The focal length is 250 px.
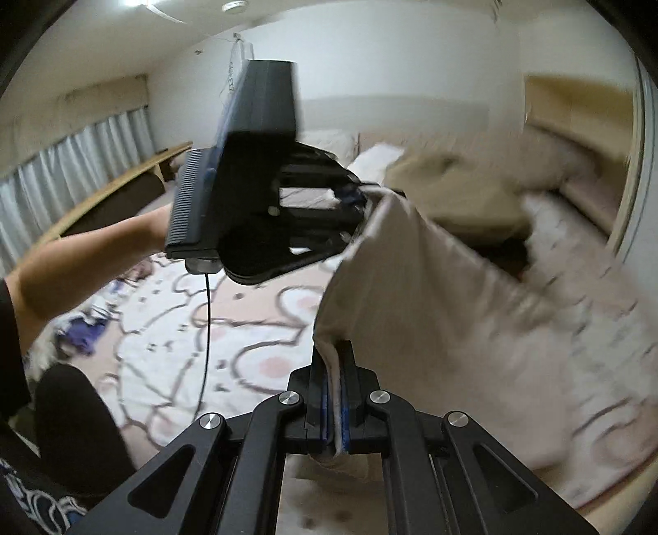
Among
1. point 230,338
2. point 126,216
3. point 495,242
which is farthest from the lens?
point 126,216

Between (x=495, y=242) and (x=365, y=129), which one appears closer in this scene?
(x=495, y=242)

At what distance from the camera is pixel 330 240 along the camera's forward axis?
0.585ft

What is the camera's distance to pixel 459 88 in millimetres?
873

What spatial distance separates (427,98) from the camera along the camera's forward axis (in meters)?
0.953

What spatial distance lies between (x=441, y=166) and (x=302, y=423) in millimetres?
530

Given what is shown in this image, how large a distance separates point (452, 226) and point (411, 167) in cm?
21.0

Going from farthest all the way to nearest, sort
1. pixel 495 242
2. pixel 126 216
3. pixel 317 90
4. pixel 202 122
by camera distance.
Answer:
pixel 202 122, pixel 317 90, pixel 126 216, pixel 495 242

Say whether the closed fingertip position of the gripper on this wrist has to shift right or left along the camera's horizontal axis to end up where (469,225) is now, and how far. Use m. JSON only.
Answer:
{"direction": "right", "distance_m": 0.199}

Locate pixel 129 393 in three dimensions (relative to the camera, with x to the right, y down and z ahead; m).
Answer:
(-0.450, 0.247, 0.388)

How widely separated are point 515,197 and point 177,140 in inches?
70.03

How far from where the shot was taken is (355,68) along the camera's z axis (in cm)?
91.0

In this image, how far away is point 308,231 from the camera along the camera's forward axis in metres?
0.169

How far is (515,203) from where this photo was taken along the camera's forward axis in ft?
1.103

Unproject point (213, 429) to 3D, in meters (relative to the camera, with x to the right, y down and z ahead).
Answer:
(-0.035, 0.044, 0.060)

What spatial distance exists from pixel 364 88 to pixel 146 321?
133.2cm

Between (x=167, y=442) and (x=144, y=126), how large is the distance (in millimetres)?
1779

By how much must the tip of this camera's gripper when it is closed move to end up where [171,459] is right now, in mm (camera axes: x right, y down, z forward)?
(-46, 13, -82)

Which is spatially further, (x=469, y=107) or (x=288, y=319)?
(x=469, y=107)

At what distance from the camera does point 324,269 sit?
2.120 ft

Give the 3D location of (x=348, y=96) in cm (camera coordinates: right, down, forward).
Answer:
(8.5, -92.8, 101.7)

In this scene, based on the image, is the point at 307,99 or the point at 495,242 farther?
the point at 307,99

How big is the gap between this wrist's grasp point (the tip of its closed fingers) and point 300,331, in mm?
383

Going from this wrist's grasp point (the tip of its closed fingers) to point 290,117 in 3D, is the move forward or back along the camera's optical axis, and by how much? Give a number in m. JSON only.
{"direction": "back", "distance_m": 0.037}

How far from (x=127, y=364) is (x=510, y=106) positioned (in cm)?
189.6

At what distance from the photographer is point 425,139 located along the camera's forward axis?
0.965m

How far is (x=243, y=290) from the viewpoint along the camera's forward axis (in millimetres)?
618
